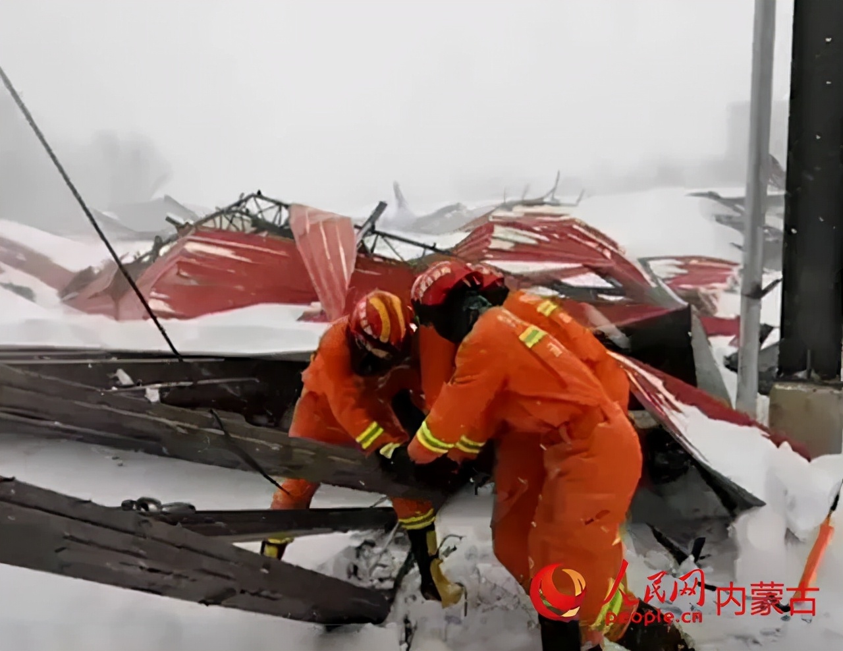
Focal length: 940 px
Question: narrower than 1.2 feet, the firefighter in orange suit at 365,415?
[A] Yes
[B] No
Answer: B

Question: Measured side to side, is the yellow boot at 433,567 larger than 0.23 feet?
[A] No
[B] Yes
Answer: B

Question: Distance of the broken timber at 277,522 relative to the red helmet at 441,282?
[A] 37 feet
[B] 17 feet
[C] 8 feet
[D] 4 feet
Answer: D

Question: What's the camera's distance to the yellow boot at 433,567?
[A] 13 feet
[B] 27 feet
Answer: A

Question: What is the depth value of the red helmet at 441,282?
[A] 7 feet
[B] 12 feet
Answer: B

